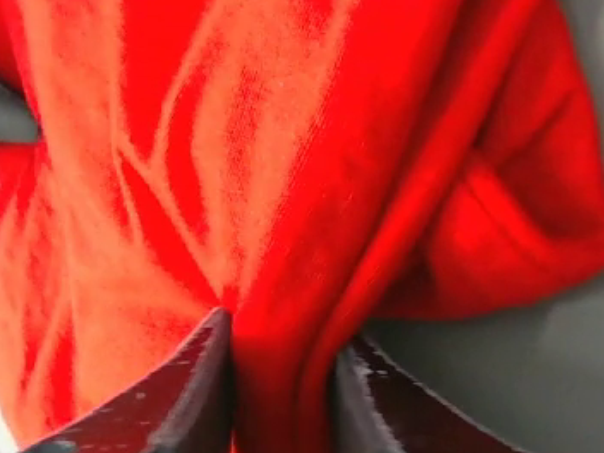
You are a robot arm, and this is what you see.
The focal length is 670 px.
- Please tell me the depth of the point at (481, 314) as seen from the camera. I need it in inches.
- about 4.8 in
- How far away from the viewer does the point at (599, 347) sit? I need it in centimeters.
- about 10.6 cm
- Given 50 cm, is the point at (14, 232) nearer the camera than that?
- yes
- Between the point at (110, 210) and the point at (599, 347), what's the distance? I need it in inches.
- about 4.5 in
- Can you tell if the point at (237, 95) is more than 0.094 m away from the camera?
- yes
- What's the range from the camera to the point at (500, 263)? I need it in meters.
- about 0.104 m
